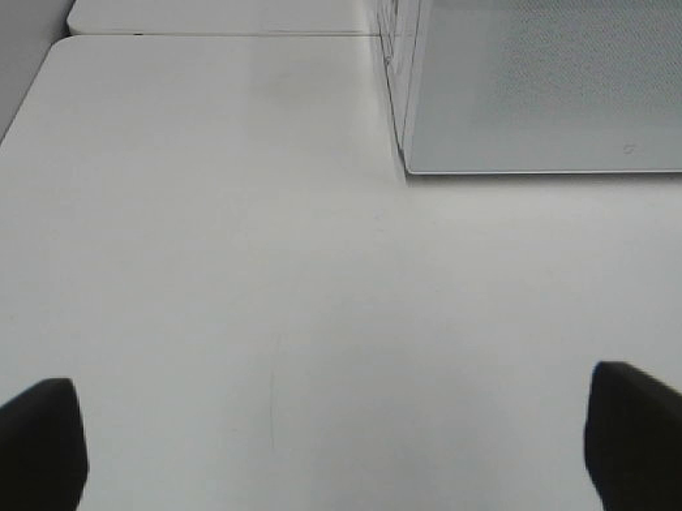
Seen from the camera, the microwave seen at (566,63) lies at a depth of 45.4 cm.
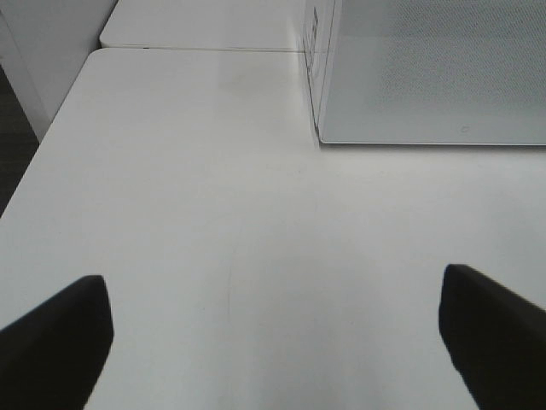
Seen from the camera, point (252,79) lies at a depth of 61.7 cm.
